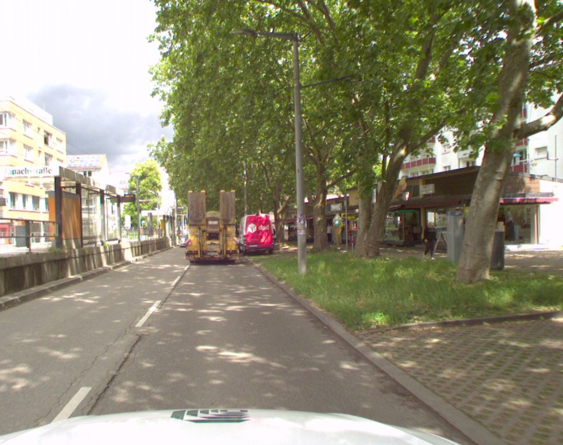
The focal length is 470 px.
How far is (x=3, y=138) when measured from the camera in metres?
44.8

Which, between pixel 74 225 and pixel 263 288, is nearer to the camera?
pixel 263 288

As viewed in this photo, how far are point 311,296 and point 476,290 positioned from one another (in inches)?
118

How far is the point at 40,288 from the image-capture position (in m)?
11.3

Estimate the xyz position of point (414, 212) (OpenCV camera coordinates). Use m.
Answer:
(8.41, -0.63, 33.11)

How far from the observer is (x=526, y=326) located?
7.18m

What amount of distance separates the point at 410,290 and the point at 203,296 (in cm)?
496

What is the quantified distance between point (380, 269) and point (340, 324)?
18.3 ft

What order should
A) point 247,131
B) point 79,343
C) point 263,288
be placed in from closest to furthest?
1. point 79,343
2. point 263,288
3. point 247,131

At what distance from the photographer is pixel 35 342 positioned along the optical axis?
6140 millimetres

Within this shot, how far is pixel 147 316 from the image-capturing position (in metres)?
8.39

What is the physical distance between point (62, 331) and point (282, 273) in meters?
8.25

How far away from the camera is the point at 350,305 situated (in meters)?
8.15

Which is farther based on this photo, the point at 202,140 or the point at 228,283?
the point at 202,140

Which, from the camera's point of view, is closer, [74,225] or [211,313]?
[211,313]

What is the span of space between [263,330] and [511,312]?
12.2 ft

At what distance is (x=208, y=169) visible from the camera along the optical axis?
35.0 metres

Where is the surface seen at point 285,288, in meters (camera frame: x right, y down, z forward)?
(-0.02, 1.70, 12.58)

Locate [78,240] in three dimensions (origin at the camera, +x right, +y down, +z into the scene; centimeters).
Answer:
(-725, 62, 1569)

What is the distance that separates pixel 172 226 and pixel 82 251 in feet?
119

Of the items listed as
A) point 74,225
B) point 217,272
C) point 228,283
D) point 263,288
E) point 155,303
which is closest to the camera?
point 155,303

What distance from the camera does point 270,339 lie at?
6.81m

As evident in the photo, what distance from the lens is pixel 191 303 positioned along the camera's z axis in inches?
402
